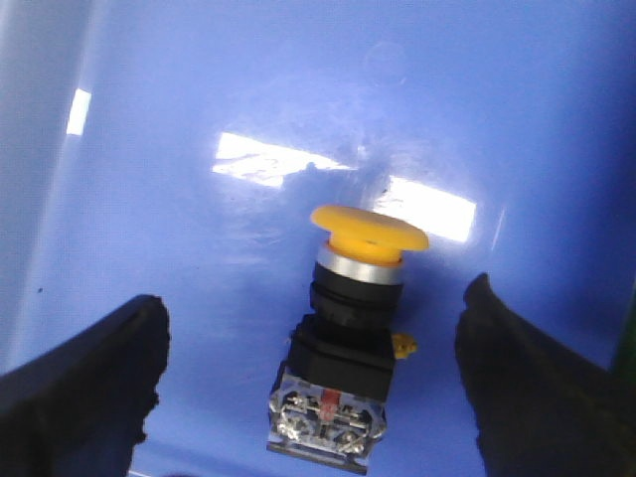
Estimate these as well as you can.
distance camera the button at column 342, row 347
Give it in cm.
14.7 cm
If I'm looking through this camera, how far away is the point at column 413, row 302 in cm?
17.8 cm
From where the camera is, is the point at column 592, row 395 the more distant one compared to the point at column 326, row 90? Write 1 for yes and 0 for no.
0
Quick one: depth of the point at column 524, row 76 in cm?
17.3 cm
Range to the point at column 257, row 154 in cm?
17.9 cm
